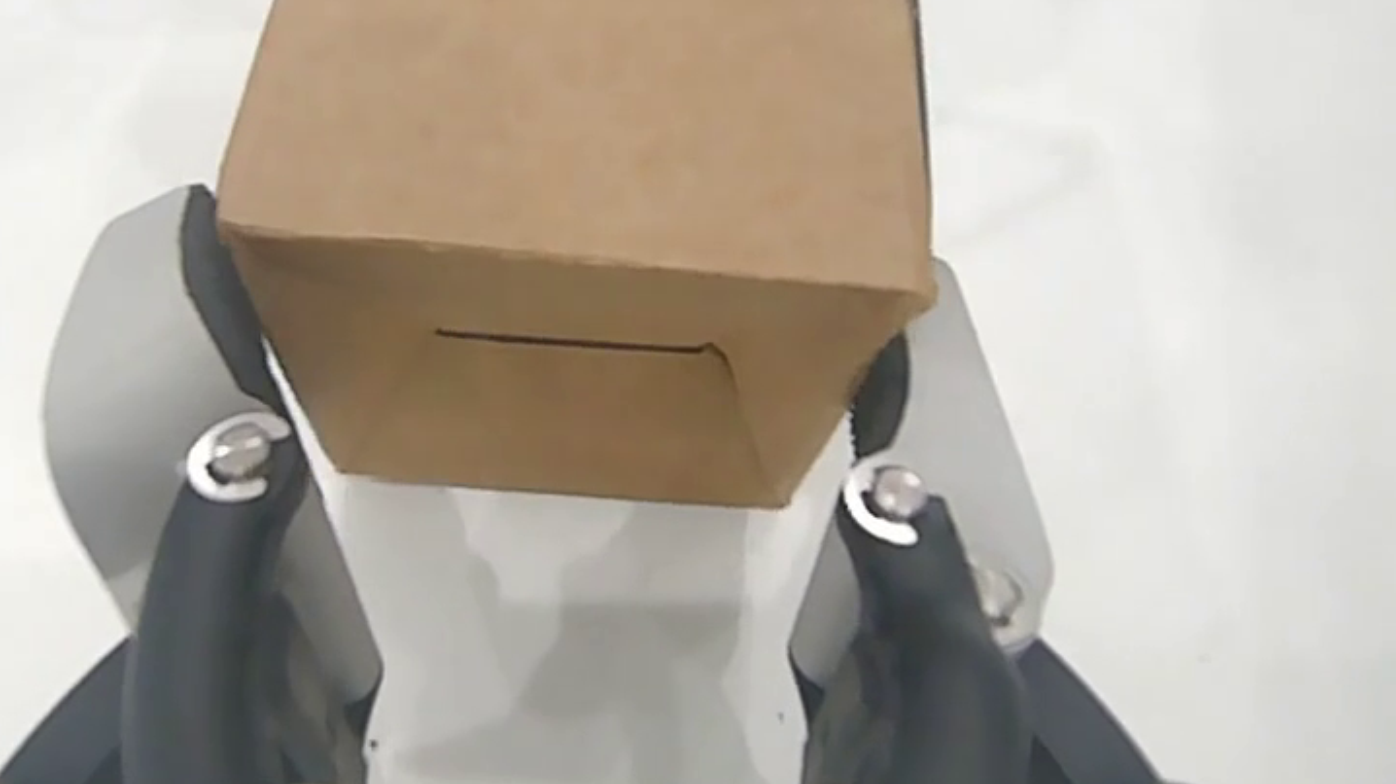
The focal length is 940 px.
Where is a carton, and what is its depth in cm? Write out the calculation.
Position in the image: (580, 98)
Edges: (236, 120), (929, 180)
Apparent size = √((929 − 236)² + (180 − 120)²) = 696 px
True size ≈ 7.6 cm
Depth = focal length × true size / apparent size = 940 × 7.6 / 696 = 10.3 cm
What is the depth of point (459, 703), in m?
0.150
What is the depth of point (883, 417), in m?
0.102
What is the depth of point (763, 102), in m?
0.105
